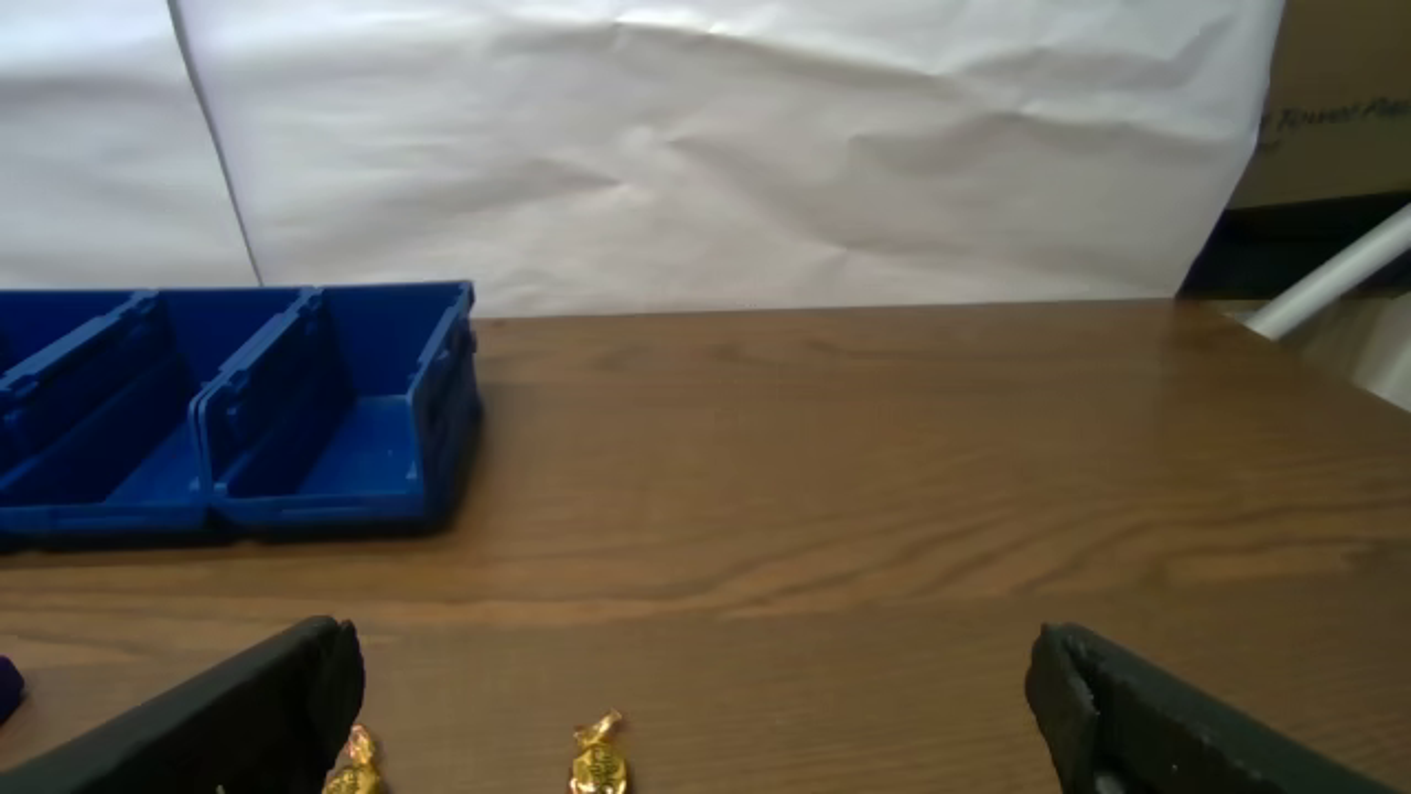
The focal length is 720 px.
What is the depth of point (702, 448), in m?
0.440
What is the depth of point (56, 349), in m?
0.368
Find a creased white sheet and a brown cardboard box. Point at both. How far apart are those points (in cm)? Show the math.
Creased white sheet: pixel (728, 153), depth ≈ 55.4 cm
Brown cardboard box: pixel (1334, 100), depth ≈ 59.7 cm
Gap across the image ≈ 50.9 cm
Depth gap = 59.7 − 55.4 = 4.3 cm
Straight-line distance = √(gap across the image² + depth gap²) = √(50.9² + 4.3²) = 51.1 cm
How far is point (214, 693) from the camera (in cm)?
7.0
